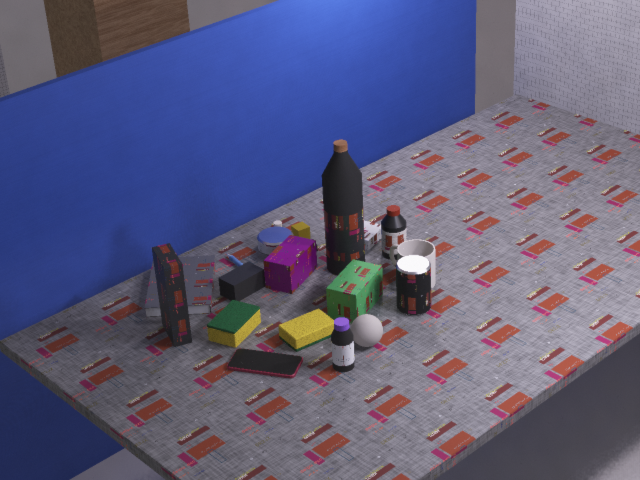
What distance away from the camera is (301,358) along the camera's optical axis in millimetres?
2477

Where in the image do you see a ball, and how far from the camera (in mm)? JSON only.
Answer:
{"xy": [366, 330], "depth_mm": 2474}

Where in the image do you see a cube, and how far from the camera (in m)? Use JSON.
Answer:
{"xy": [301, 230], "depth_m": 2.884}

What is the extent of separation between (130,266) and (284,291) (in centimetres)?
49.8

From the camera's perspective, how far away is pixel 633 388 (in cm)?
332.5

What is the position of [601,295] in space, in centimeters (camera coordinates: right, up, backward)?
(60.4, -11.9, -263.5)

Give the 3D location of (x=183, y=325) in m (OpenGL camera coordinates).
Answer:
(-0.281, -0.176, -2.533)

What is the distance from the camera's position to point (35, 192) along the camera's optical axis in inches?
108.29

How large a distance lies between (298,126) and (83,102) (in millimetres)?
687

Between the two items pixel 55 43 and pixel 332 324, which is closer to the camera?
pixel 332 324

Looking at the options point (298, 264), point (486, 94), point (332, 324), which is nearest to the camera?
point (332, 324)

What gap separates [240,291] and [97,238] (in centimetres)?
44.1

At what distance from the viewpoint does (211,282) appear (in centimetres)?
271.7

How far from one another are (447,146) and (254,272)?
83.5 cm

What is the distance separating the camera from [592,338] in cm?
249.9

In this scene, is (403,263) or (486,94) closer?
(403,263)

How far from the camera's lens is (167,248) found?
8.264ft

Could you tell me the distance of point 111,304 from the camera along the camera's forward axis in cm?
270.5

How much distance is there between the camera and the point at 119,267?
299.5 cm
